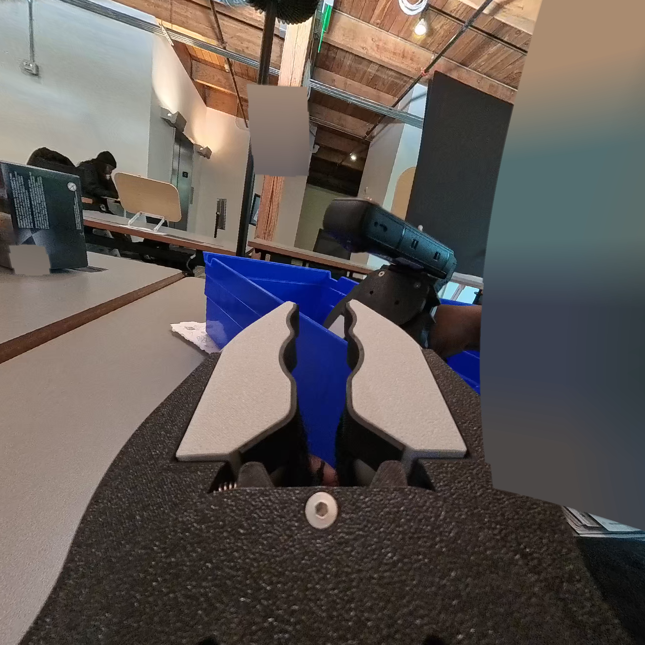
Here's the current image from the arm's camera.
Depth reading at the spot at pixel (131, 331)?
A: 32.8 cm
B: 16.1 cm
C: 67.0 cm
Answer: A
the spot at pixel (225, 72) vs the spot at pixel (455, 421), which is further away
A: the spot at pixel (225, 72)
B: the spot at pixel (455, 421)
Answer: A
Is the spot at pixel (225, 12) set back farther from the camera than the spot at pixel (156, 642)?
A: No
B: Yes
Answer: B
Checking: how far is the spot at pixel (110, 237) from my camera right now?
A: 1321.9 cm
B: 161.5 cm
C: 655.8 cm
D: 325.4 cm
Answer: B
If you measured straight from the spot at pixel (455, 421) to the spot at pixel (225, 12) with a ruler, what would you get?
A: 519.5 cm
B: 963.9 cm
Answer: A
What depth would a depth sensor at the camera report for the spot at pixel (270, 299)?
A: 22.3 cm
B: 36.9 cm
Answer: A
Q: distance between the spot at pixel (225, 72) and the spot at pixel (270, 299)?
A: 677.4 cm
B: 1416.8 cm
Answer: A
